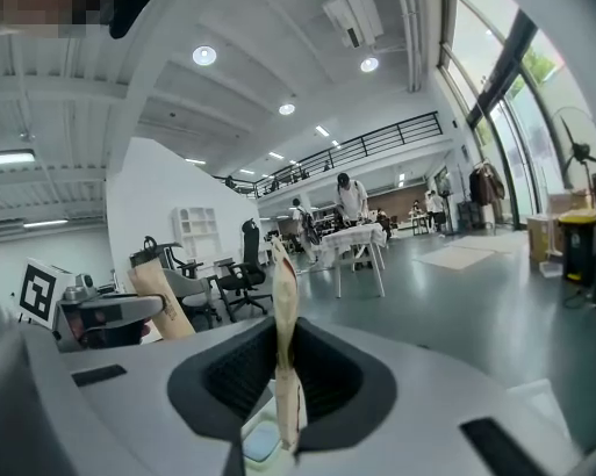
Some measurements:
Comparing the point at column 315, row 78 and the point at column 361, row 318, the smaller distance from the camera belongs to the point at column 361, row 318.
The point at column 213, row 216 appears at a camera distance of 4.03 metres.
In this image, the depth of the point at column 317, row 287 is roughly 2.49 metres.
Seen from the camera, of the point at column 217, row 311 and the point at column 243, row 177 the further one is the point at column 243, row 177.
